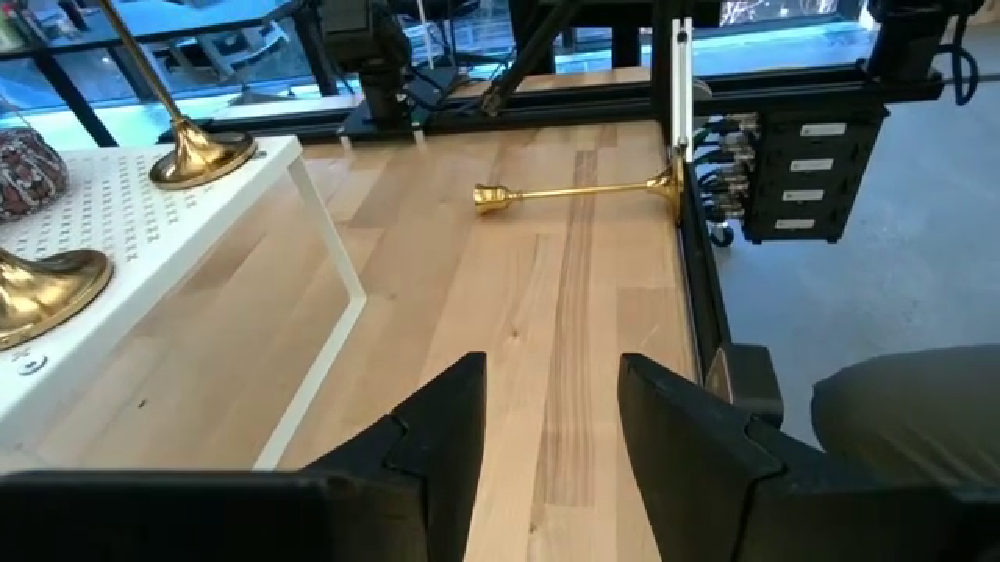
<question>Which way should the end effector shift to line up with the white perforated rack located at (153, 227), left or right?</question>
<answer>left</answer>
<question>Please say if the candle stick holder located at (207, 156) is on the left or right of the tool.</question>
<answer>left</answer>
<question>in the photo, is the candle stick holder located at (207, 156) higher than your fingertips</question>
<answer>yes</answer>
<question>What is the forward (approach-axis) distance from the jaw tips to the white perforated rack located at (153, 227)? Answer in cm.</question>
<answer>about 17.4 cm</answer>
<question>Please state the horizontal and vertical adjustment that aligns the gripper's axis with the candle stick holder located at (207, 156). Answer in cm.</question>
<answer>19.6 cm left, 2.5 cm up</answer>
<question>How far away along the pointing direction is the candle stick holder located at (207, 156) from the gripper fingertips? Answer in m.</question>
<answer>about 0.223 m</answer>
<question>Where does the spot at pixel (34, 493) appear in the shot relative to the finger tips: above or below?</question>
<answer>below</answer>
